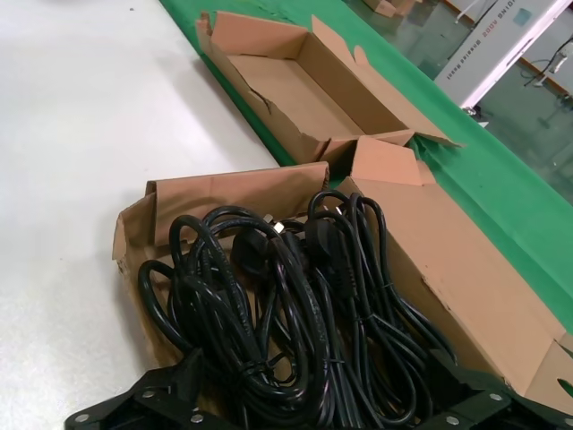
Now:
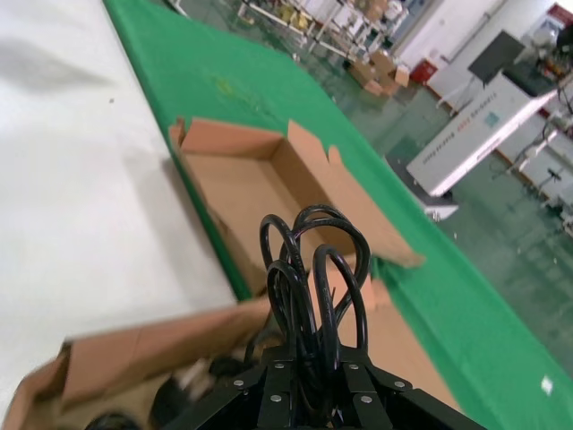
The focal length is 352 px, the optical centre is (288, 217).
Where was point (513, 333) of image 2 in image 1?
[562, 212]
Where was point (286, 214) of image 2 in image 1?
[321, 105]
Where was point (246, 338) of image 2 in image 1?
[305, 203]
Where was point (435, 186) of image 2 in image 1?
[463, 101]
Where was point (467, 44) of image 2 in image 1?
out of view
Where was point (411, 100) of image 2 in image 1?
[427, 19]
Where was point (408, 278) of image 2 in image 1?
[451, 163]
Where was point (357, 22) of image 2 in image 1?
out of view
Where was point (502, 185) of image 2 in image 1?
[534, 99]
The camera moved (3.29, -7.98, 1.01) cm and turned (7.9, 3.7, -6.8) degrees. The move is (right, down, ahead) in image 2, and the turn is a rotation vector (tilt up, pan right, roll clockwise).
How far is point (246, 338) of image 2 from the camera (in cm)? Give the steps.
Same point in image 1: (305, 203)
Lens distortion: small
With the camera's turn undone = (305, 203) rotated by (-7.9, -3.7, 6.8) degrees = (281, 252)
Parallax in y = 252 − 338 = -86 px
Pixels from centre = 252 − 217 = 35 px
Depth = (focal length × move down − pixels from centre × move ahead) / parallax = (352 × (-7.98) − 35 × 1.01) / (-86) = (-2808.96 − 35.35) / (-86) = -2844.31 / (-86) = 33.1 cm
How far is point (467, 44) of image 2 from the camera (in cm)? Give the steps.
Same point in image 1: out of view, so can't triangulate
Depth by eye ≈ 627.6 cm
